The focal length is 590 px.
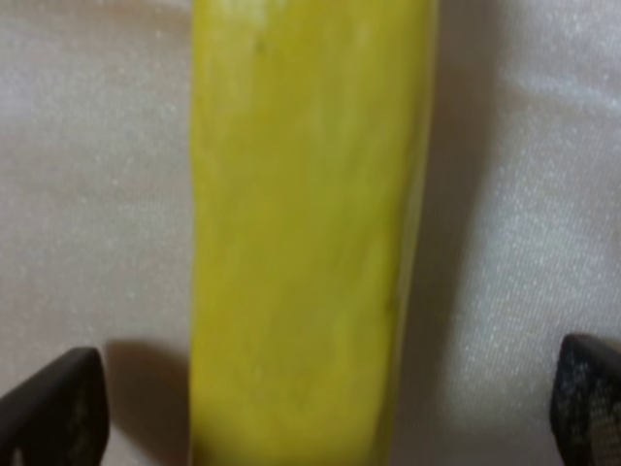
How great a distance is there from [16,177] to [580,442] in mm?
117

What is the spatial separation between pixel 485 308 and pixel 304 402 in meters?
0.049

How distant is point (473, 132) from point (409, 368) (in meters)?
0.050

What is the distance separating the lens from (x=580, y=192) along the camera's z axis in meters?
0.115

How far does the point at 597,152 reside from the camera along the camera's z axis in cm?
11.3

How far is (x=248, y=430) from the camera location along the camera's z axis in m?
0.093

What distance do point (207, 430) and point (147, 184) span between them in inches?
1.90

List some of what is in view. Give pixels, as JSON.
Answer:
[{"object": "banana", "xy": [310, 234]}]

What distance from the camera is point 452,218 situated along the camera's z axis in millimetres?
117

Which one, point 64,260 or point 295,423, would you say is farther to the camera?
point 64,260

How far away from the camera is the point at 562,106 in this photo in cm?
11.1

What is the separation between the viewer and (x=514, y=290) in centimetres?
12.0

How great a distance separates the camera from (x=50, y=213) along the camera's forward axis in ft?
0.388

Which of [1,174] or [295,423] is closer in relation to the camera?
[295,423]

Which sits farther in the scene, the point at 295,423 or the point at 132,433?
the point at 132,433

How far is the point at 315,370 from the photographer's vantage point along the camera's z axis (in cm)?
8.9

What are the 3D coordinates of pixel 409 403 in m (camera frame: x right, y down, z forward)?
(0.021, 0.036, 0.127)

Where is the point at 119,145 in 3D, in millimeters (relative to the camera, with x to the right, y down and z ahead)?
(-37, -17, 115)
